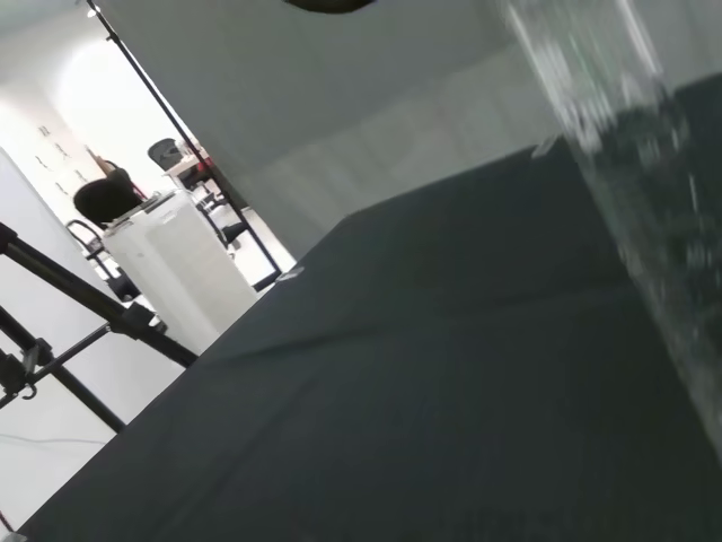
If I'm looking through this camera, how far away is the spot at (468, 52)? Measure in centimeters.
112.4 cm

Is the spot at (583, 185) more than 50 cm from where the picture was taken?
Yes

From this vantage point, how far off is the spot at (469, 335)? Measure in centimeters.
48.7 cm

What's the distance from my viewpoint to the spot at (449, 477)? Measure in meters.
0.367 m

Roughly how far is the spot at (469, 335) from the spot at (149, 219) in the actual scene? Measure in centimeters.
238.3 cm

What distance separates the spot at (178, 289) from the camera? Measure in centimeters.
270.5 cm

